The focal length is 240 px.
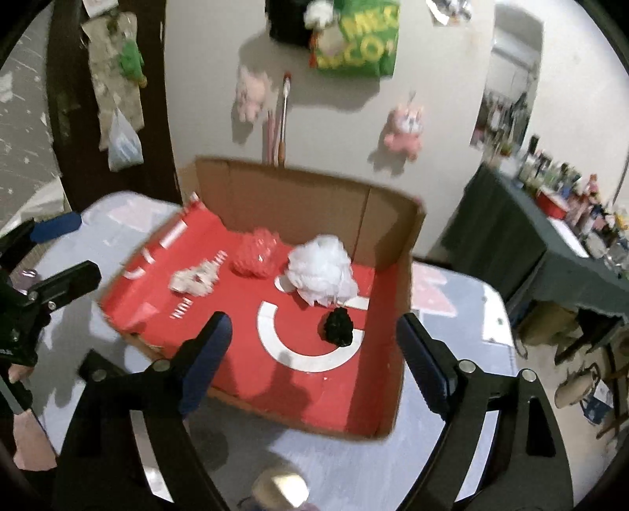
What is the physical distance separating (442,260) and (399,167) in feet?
2.205

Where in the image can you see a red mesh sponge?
(256, 255)

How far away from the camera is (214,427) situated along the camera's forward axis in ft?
0.618

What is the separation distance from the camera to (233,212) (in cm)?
39.0

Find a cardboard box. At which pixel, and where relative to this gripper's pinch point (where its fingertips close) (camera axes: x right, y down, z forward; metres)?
(295,196), offset (-0.025, -0.113, 0.210)

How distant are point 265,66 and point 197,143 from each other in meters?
0.662

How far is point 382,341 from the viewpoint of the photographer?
0.869 ft

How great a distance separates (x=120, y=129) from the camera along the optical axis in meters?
0.786

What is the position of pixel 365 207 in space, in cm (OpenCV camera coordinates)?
(7.2, -5.7, 31.6)

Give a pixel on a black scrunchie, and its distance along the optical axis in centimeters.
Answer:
(338, 326), 26.4 centimeters

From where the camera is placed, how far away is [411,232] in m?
0.302

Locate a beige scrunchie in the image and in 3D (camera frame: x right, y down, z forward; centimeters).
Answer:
[195, 280], at (-16.2, 4.1, 30.7)

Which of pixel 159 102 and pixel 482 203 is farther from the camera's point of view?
pixel 159 102

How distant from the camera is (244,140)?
122.2 centimetres

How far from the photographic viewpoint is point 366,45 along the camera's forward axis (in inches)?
24.39

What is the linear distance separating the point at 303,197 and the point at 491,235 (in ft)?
2.746

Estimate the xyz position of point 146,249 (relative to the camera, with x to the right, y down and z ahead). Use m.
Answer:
(-0.241, -0.002, 0.293)

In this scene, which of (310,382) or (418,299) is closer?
(310,382)

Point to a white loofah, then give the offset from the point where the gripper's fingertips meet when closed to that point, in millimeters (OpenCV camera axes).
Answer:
(322, 275), offset (12, -7, 161)

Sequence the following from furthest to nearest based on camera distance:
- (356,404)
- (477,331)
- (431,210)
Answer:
(431,210) > (477,331) > (356,404)

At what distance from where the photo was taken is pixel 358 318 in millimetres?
309

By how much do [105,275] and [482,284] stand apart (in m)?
0.683
